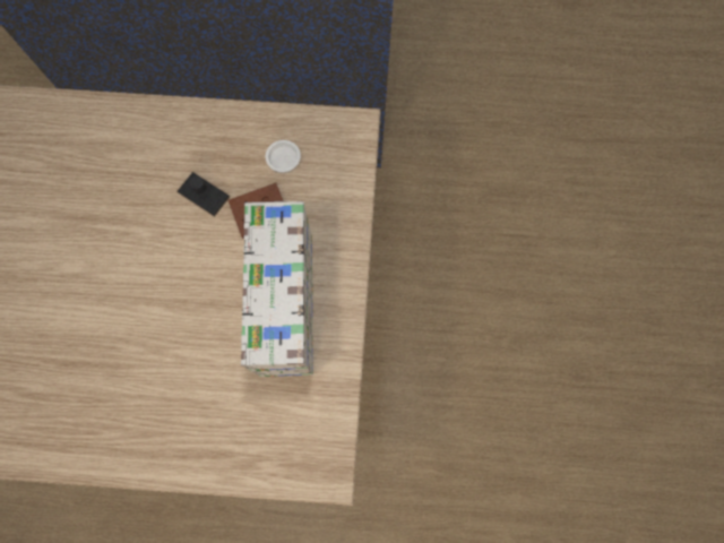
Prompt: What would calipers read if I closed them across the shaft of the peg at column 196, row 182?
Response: 20 mm

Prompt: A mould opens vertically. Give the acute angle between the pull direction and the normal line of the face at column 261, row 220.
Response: 0 degrees

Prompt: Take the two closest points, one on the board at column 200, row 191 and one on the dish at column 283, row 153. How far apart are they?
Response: 74 mm

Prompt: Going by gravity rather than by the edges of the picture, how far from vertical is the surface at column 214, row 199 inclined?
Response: 90 degrees

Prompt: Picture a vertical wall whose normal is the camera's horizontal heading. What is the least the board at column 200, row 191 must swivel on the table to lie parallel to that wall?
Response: 34 degrees

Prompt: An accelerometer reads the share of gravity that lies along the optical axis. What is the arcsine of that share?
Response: 75 degrees

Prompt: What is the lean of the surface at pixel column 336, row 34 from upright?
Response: 0 degrees

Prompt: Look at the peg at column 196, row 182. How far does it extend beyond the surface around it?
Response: 19 mm

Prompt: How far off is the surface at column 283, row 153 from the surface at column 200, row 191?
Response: 137 mm

